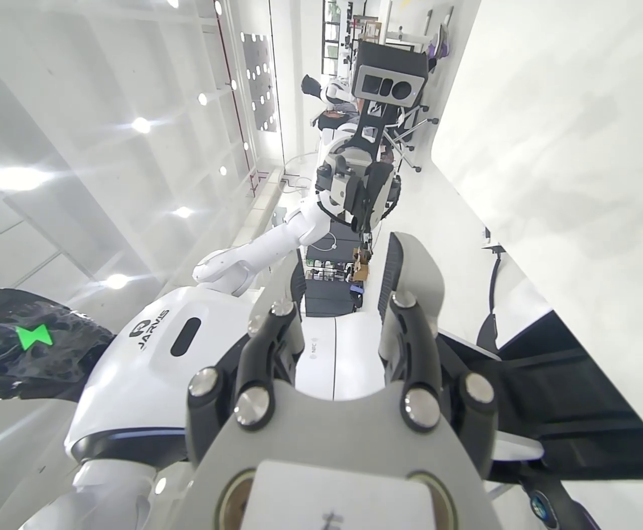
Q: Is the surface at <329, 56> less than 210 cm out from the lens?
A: No
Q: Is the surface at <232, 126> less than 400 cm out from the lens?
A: No
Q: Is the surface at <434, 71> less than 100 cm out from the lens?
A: No
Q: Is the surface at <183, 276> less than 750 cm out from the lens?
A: Yes
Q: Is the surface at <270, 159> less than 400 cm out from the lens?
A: No
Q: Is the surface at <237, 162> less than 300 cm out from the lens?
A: No
